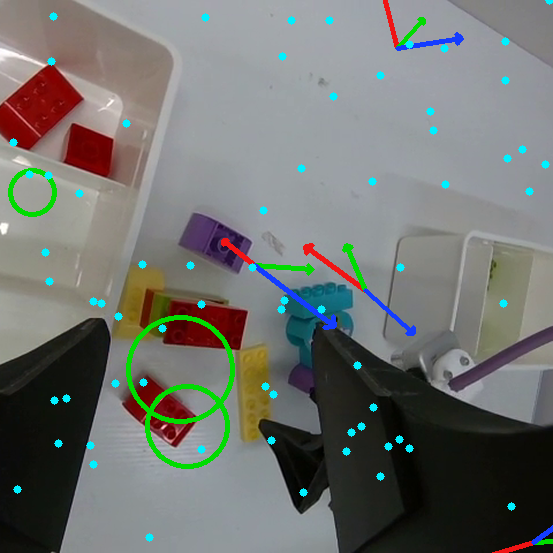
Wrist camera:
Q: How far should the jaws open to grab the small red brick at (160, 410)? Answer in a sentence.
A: The breadth of the small red brick at (160, 410) is about 3 centimetres.
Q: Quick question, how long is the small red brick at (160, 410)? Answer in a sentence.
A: Based on the photo, the length of the small red brick at (160, 410) is estimated at 6 centimetres.
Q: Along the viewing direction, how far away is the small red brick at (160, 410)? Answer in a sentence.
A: The small red brick at (160, 410) appears at a camera distance of 37 centimetres.
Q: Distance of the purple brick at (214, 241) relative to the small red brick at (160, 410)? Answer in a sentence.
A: Taking depth into account, the small red brick at (160, 410) and the purple brick at (214, 241) are 15 centimetres apart.
